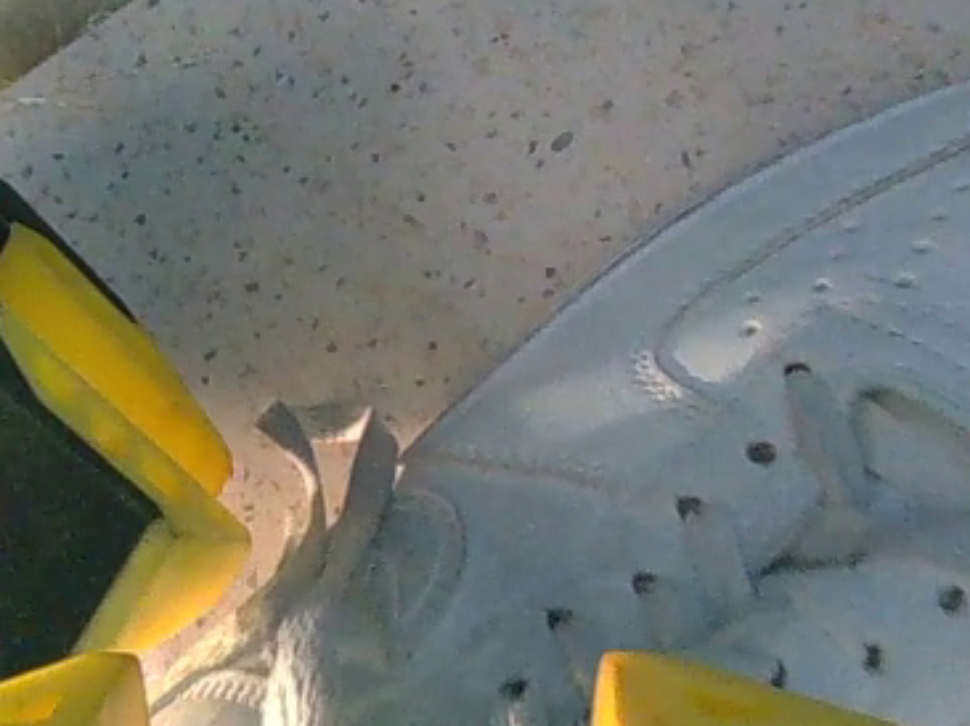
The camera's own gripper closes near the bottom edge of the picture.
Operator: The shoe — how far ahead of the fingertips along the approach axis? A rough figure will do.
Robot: The gripper's remaining advance to be level with the shoe is 52 mm.
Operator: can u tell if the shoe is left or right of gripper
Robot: The side of the gripper that the shoe is on is the right.
